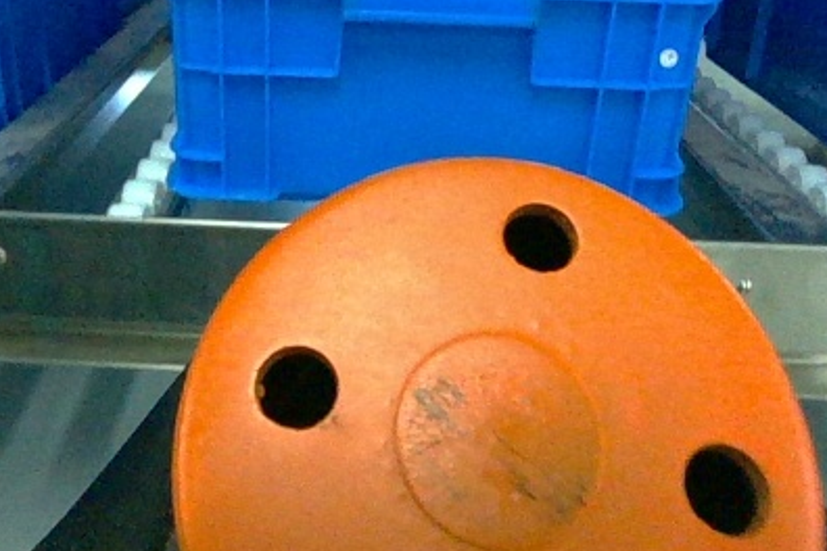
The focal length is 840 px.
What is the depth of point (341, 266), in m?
0.077
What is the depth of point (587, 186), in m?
0.080
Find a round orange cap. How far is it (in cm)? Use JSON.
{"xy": [493, 424], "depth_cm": 7.1}
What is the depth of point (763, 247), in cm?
44.5
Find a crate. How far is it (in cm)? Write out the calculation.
Location: (420, 40)
Edges: (171, 24), (699, 40)
Size in pixels = √((699 - 171)² + (40 - 24)²) = 528 px
True size ≈ 29.2 cm
Depth = focal length × true size / size in pixels = 840 × 29.2 / 528 = 46.5 cm
